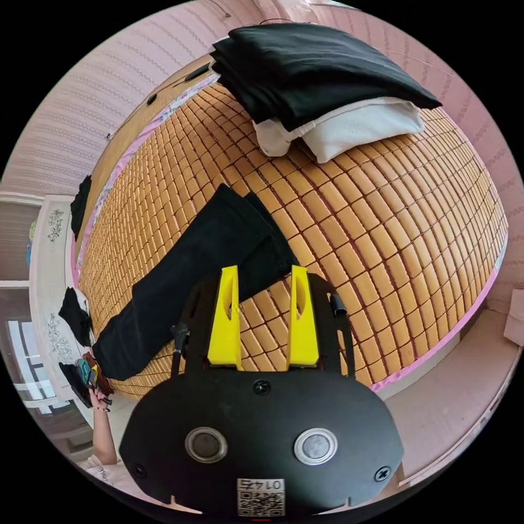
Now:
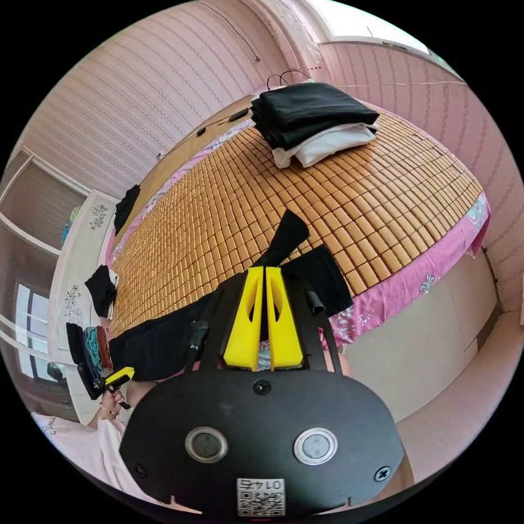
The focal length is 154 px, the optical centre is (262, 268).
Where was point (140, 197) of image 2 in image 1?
[91, 192]
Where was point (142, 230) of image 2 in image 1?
[94, 242]
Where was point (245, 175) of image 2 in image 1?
[206, 166]
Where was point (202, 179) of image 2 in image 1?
[147, 170]
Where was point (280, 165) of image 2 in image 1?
[270, 151]
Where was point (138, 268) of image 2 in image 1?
[102, 297]
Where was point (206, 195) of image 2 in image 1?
[152, 201]
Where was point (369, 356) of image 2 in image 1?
hidden
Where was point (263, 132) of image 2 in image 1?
[236, 89]
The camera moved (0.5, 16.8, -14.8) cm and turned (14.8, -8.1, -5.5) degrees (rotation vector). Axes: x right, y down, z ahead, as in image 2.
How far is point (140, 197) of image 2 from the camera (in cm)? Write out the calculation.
Same point in image 1: (91, 192)
Lens distortion: too large to triangulate
Estimated depth ≈ 107.2 cm
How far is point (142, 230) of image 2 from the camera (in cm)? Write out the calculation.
Same point in image 1: (94, 242)
Lens distortion: too large to triangulate
Estimated depth ≈ 73.5 cm
